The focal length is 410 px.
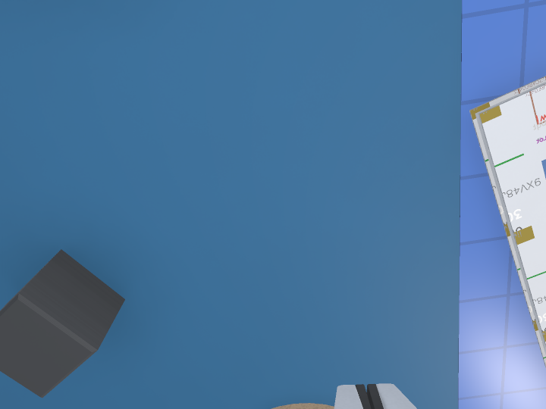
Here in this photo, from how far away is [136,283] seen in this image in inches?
8.00

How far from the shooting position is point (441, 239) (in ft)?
0.642

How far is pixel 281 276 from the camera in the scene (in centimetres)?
20.3

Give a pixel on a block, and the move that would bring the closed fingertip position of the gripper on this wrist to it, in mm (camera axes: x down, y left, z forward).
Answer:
(54, 323), offset (-4, 112, 51)

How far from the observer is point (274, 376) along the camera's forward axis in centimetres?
22.6

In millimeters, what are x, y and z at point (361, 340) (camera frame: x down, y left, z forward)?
(71, -46, 218)

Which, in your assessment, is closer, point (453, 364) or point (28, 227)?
point (28, 227)

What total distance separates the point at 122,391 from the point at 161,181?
128 millimetres

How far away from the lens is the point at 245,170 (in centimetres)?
18.2

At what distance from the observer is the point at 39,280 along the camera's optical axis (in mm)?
172

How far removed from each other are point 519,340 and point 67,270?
0.229m

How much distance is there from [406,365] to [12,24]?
241mm

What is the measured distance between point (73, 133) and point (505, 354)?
0.788ft

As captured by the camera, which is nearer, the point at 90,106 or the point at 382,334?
the point at 90,106

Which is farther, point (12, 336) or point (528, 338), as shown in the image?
point (528, 338)

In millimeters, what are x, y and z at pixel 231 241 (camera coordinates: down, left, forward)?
(18, 19, 195)

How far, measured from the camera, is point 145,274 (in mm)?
201

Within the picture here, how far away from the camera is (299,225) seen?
19.2 centimetres
